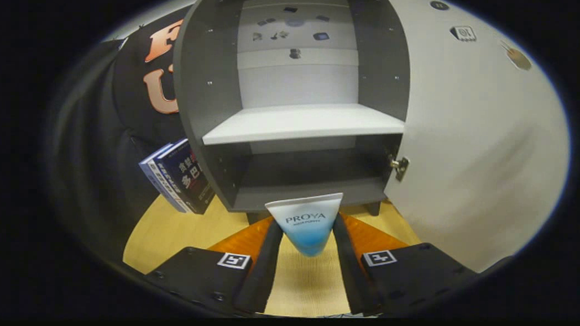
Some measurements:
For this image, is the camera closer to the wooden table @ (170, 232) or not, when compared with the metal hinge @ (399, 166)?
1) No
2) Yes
1
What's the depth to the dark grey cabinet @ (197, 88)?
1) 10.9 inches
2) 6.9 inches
1
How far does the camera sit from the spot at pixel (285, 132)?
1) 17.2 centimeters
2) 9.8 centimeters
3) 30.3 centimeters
3
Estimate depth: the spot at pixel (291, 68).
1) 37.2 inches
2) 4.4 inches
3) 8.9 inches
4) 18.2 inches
4
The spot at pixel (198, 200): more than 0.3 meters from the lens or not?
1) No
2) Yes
2
